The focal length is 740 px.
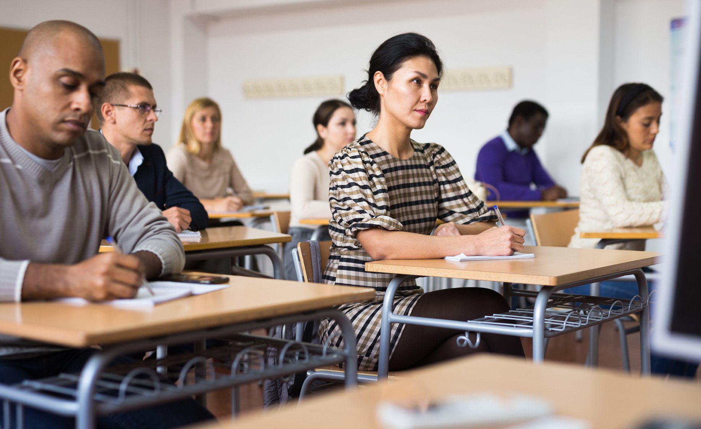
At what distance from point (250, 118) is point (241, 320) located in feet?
21.7

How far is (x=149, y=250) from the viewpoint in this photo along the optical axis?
1.57 meters

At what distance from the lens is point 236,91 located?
306 inches

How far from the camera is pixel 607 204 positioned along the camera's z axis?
3.26 metres

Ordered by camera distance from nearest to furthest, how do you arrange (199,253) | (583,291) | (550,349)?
(199,253), (583,291), (550,349)

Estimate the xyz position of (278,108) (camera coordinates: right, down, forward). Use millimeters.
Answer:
(-727, -1062, 7492)

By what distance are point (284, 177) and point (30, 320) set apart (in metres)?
6.38

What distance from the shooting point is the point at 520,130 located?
5.45 meters

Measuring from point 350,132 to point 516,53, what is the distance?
228 centimetres

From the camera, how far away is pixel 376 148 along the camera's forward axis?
2.31 metres

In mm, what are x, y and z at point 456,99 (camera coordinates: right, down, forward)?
(923, -997, 6465)

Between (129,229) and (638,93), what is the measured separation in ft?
8.34

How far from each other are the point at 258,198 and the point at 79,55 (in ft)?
16.6

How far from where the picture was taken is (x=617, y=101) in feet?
11.1

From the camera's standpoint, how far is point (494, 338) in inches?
76.7

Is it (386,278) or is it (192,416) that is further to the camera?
(386,278)

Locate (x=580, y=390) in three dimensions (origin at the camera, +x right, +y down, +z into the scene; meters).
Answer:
(0.25, 0.19, 0.81)

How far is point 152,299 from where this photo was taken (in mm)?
1277

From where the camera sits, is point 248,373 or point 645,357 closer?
point 248,373

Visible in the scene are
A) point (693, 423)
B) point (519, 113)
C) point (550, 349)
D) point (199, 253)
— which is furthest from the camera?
point (519, 113)

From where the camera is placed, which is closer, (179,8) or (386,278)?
(386,278)

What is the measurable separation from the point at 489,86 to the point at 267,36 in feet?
8.15

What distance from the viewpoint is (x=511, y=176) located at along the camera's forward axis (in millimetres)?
5508
